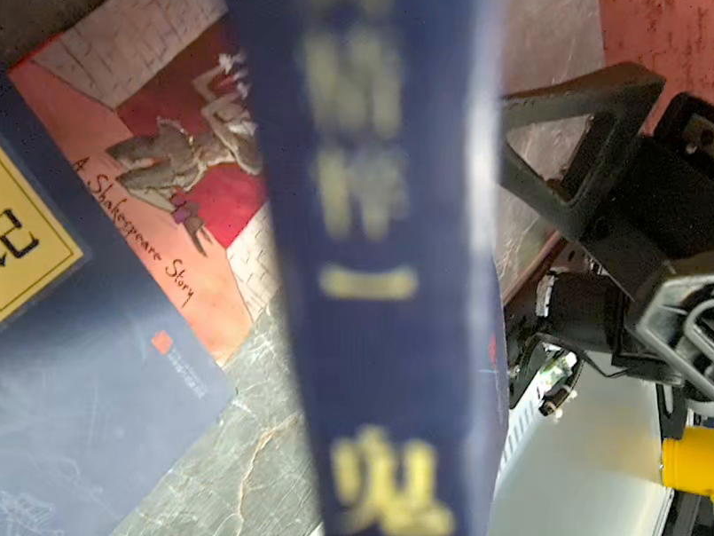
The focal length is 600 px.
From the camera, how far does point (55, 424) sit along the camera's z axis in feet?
0.683

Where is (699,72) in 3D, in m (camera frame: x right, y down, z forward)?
(0.390, -0.208, 0.633)

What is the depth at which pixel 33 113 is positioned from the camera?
19.2 cm

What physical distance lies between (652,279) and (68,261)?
0.175 metres

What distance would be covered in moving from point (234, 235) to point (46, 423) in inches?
3.94

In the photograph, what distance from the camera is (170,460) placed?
0.236 meters

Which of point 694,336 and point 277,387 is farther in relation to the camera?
point 277,387

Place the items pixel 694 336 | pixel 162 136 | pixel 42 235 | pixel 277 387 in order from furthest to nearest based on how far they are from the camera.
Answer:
1. pixel 277 387
2. pixel 162 136
3. pixel 42 235
4. pixel 694 336

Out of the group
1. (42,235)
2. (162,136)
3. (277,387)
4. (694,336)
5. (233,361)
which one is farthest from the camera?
(277,387)

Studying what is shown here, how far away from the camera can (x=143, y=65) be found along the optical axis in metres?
0.237

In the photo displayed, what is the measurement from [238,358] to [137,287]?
8.0cm

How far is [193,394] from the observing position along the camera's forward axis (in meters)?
0.238

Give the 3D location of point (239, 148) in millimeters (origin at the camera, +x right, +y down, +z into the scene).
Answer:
(-51, -50, 273)

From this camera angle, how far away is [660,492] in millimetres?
894

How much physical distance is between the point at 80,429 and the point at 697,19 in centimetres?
68.6

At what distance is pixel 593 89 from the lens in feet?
0.636

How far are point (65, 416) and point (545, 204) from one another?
0.177m

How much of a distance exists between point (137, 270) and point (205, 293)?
0.144ft

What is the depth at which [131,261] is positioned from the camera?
0.713 ft

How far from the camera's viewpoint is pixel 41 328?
0.660 ft

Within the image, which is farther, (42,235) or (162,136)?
(162,136)

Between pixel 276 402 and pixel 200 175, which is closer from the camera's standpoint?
pixel 200 175

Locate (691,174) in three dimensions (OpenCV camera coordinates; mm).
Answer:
(117, -31, 196)
